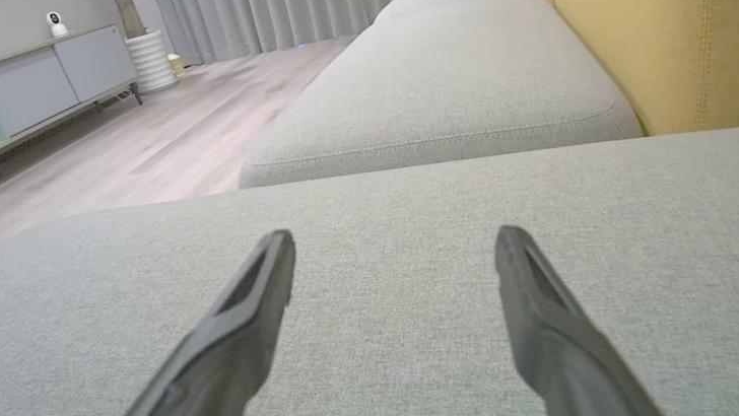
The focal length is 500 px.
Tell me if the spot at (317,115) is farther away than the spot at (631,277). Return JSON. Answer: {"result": true}
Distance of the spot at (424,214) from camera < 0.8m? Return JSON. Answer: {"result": true}
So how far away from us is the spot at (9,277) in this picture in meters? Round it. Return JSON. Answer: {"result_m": 0.47}
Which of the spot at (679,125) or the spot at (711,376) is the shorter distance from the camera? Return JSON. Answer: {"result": "spot at (711,376)"}
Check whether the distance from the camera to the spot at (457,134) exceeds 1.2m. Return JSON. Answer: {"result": false}
